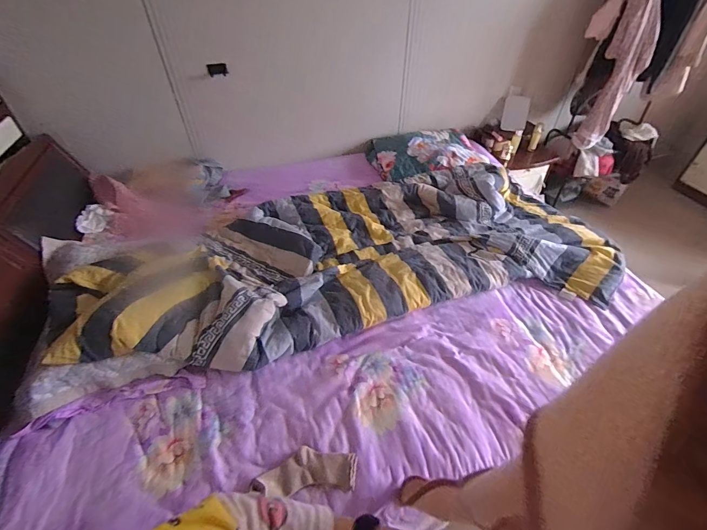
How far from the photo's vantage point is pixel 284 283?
122.6 cm

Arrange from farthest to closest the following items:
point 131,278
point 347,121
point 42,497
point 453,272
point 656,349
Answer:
point 347,121 > point 453,272 > point 131,278 > point 42,497 > point 656,349

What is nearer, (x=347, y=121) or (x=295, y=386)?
(x=295, y=386)

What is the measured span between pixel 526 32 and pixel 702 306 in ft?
7.768

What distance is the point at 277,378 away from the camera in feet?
3.407

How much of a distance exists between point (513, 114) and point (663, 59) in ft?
2.409

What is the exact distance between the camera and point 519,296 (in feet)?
4.216

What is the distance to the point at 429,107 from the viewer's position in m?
2.153

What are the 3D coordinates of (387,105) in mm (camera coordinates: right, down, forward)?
(215, -1011, 2191)

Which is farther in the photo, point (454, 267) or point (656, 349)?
point (454, 267)

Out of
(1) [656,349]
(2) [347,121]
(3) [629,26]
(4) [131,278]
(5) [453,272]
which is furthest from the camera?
(2) [347,121]

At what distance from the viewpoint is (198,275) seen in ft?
3.857

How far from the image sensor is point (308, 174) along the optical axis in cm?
191.4

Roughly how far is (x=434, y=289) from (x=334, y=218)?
54.9 centimetres

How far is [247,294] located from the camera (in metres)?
1.067

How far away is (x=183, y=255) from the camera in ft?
4.098

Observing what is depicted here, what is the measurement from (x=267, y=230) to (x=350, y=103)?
1.264 meters

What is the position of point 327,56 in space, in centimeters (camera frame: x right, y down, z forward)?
(-15.5, -125.5, 207.8)

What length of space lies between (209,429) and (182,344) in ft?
0.830

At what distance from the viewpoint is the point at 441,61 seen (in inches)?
78.31

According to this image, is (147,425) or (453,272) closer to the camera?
(147,425)

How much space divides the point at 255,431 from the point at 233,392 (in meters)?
0.140

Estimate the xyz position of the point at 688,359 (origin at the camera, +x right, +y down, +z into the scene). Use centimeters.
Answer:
(19.6, 5.5, 20.2)
